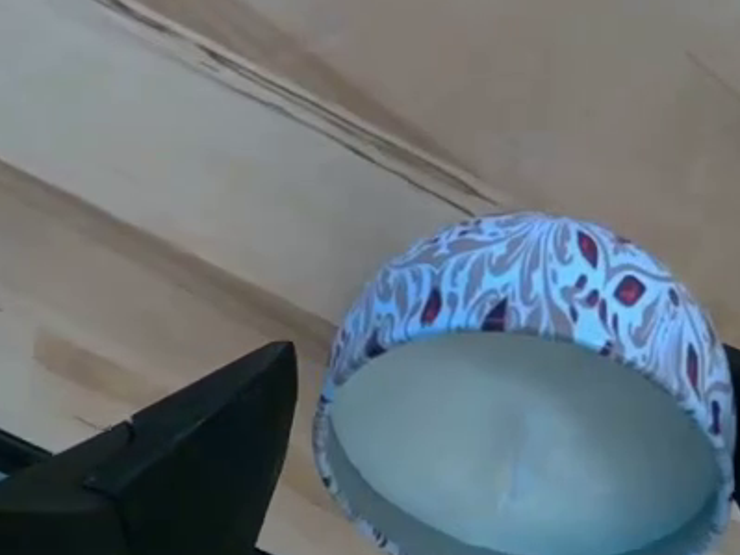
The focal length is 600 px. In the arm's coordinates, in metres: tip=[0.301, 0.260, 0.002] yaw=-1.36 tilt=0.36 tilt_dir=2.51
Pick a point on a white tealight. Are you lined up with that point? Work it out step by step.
White tealight: pixel (514, 437)
Going straight down, the gripper lands at: (507, 365)
Gap right in the picture: about 0.004 m
Gap up in the picture: about 0.001 m
Picture right, in the arm's axes = (cos(yaw), sin(yaw)) = (cos(-1.36), sin(-1.36)) = (0.209, -0.978)
Picture up, in the arm's axes = (-sin(yaw), cos(yaw)) = (0.978, 0.209)
Move = gap right * picture right + gap up * picture up = 0.004 * (0.209, -0.978) + 0.001 * (0.978, 0.209) = (0.002, -0.004) m
New position = tip + move = (0.301, 0.260) + (0.002, -0.004) = (0.303, 0.256) m
Length of the move = sqrt(0.002^2 + (-0.004)^2) = 0.004 m
Lined up (within 0.02 m)? 0.004 < 0.02, so yes
